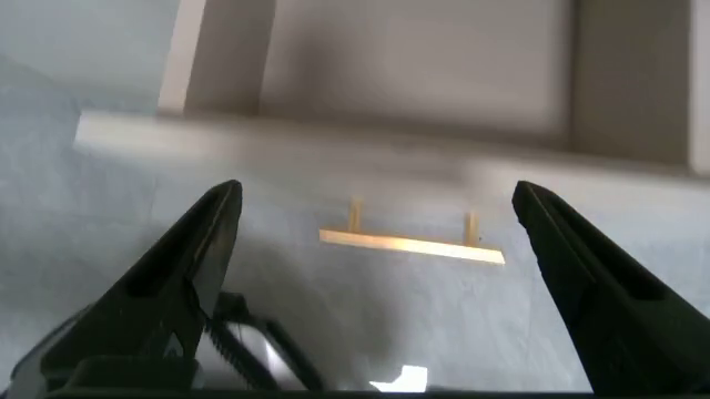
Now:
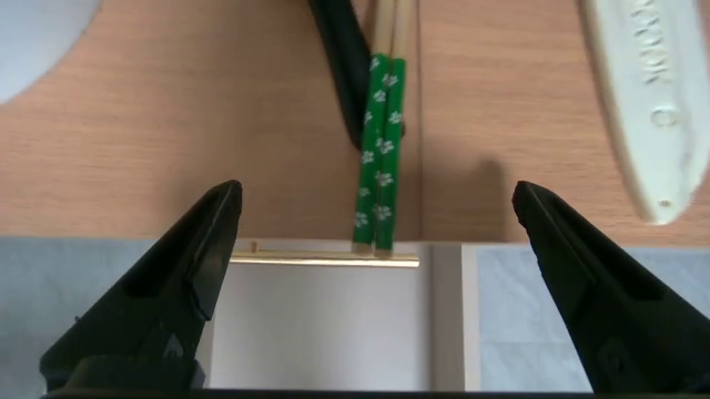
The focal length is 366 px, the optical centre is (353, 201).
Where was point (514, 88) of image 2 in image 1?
out of view
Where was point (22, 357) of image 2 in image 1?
[35, 228]
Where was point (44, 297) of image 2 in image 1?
[63, 167]
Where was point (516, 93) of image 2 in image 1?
out of view
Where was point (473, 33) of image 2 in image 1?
out of view
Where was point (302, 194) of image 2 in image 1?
out of view
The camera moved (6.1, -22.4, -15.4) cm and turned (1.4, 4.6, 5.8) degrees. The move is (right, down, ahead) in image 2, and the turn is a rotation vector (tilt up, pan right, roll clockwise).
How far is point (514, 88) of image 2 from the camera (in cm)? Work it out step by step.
Same point in image 1: out of view, so can't triangulate
Depth by eye ≈ 17.3 cm
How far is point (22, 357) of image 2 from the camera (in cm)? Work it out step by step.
Same point in image 1: (35, 228)
Lens distortion: small
With the camera's turn undone = (35, 228) rotated by (-1.4, -4.6, -5.8) degrees = (-16, 276)
Shift in y = 276 − 357 = -81 px
Pixels from centre = 276 − 201 = 75 px
Depth = (focal length × move down − pixels from centre × move ahead) / shift = (366 × (-22.4) − 75 × (-15.4)) / (-81) = (-8198.4 − (-1155)) / (-81) = -7043.4 / (-81) = 87.0 cm
